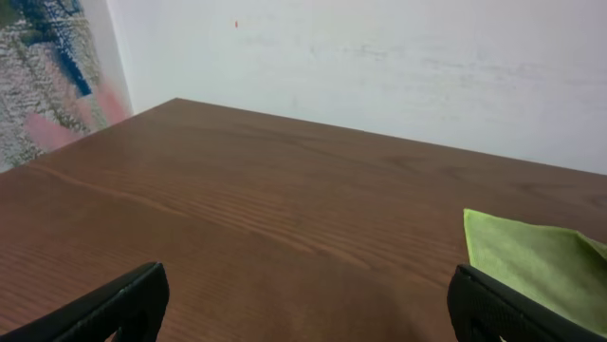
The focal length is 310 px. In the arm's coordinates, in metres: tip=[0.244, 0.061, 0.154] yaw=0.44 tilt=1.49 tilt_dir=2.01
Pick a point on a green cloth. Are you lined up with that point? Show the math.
Green cloth: pixel (542, 259)
Going straight down, the gripper lands: below the image
Gap right in the image ~ 0.276 m
Gap up in the image ~ 0.177 m
Image right, in the arm's axes = (cos(yaw), sin(yaw)) = (cos(0.44), sin(0.44)) = (0.905, 0.426)
Image up, in the arm's axes = (-sin(yaw), cos(yaw)) = (-0.426, 0.905)
Move = gap right * image right + gap up * image up = 0.276 * (0.905, 0.426) + 0.177 * (-0.426, 0.905) = (0.174, 0.278) m
Goal = tip + move = (0.244, 0.061) + (0.174, 0.278) = (0.418, 0.339) m
Distance to move = sqrt(0.174**2 + 0.278**2) = 0.328 m
Lined up (within 0.02 m)? 0.328 >= 0.02, so no
